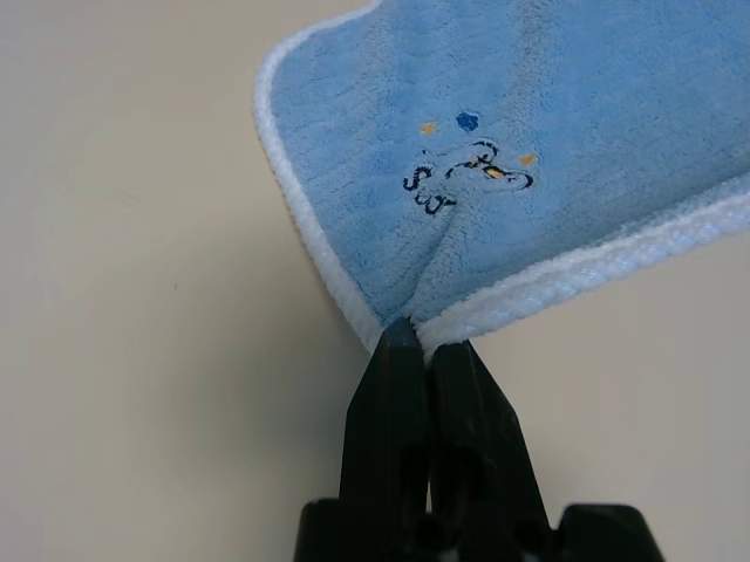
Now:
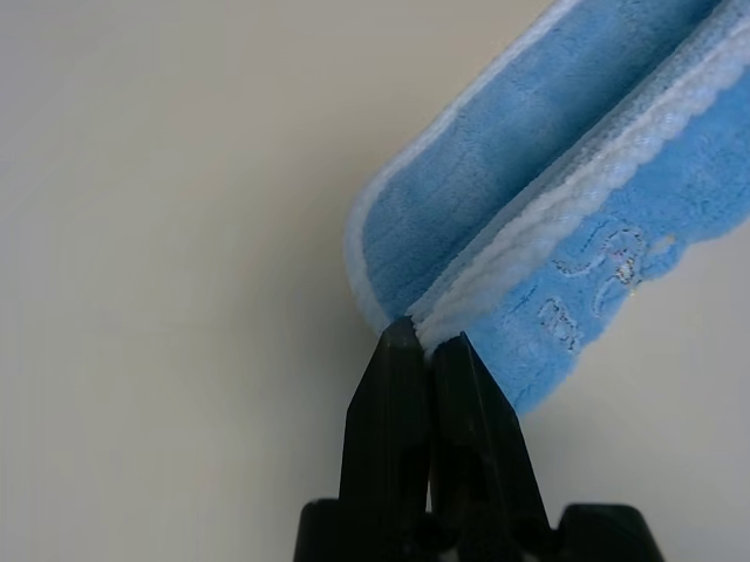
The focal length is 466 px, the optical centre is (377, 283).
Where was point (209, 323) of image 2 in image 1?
[149, 197]
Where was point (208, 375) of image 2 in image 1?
[123, 243]
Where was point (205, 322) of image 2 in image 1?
[146, 195]
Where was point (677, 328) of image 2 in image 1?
[589, 357]
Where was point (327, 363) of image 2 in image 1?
[248, 274]
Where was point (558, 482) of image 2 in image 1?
hidden
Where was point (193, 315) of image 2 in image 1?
[137, 184]
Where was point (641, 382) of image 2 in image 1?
[541, 395]
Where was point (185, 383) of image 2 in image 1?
[96, 243]
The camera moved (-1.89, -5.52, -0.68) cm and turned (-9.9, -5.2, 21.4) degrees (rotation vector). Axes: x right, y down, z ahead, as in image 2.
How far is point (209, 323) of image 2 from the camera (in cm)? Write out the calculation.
Match in image 1: (149, 197)
Lens distortion: small
Corrected for the turn = (149, 197) rotated by (9.9, 5.2, -21.4) degrees = (163, 200)
Parallax in y = 200 − 323 = -123 px
Pixels from centre = 200 − 283 = -83 px
Depth = (focal length × move down − pixels from centre × move ahead) ÷ parallax = (466 × (-5.52) − (-83) × (-0.68)) ÷ (-123) = (-2572.32 − 56.44) ÷ (-123) = -2628.76 ÷ (-123) = 21.4 cm
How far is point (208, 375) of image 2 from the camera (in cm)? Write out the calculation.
Match in image 1: (123, 243)
Lens distortion: small
Corrected for the turn = (123, 243) rotated by (9.9, 5.2, -21.4) degrees = (160, 252)
Parallax in y = 252 − 375 = -123 px
Pixels from centre = 252 − 283 = -31 px
Depth = (focal length × move down − pixels from centre × move ahead) ÷ parallax = (466 × (-5.52) − (-31) × (-0.68)) ÷ (-123) = (-2572.32 − 21.08) ÷ (-123) = -2593.4 ÷ (-123) = 21.1 cm
